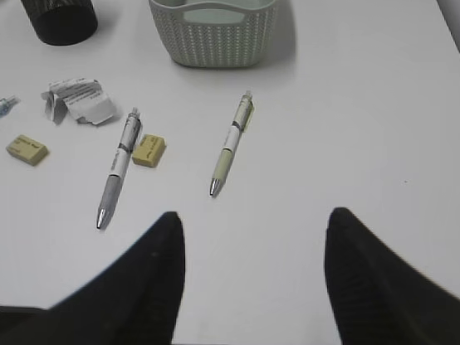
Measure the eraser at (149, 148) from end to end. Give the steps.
Real size: about 3.3 cm
Edges: (142, 165), (155, 136)
Size in the image = sqrt((155 - 142)^2 + (165 - 136)^2) = 32 px
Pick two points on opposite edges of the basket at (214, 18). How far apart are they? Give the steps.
Real size: about 13.3 cm
Edges: (154, 20), (275, 20)
Size in the image = 275 - 154 = 121 px
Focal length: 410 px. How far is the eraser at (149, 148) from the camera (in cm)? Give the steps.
Depth = focal length * real size / size in the image = 410 * 3.3 / 32 = 42.3 cm
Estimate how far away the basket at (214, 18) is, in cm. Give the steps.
Depth = focal length * real size / size in the image = 410 * 13.3 / 121 = 45.1 cm
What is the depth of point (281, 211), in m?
0.38
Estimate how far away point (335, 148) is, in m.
0.43
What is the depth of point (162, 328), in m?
0.10
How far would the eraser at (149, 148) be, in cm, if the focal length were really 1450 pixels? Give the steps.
Depth = focal length * real size / size in the image = 1450 * 3.3 / 32 = 149.5 cm
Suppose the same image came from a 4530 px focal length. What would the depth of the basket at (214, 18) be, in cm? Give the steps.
Depth = focal length * real size / size in the image = 4530 * 13.3 / 121 = 497.9 cm
